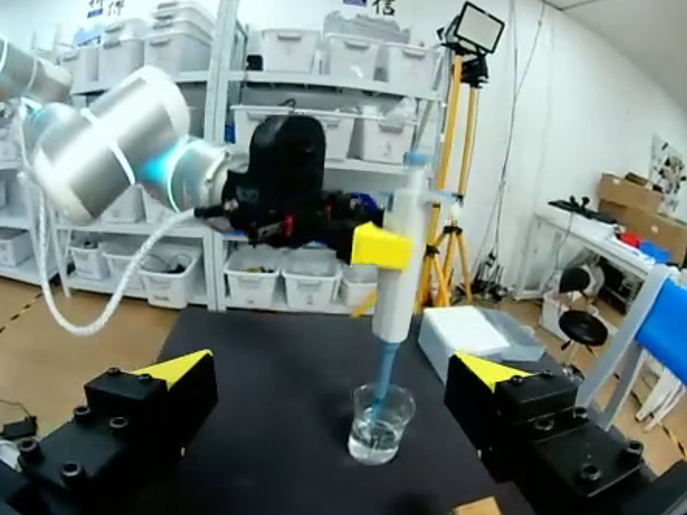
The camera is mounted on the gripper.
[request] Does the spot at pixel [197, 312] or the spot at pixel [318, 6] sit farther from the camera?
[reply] The spot at pixel [318, 6] is deeper.
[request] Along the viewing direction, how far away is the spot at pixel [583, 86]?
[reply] Looks like 2.10m.
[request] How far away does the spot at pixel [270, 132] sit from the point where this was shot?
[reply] It's 0.23m away.
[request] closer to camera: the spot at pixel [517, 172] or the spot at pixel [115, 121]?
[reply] The spot at pixel [115, 121], I think.
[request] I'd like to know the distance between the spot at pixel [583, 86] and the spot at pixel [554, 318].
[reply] About 2.14m.
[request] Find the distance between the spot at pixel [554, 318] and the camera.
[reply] 1.93m, roughly.
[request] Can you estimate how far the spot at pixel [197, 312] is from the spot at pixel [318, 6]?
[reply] Roughly 2.09m in a straight line.
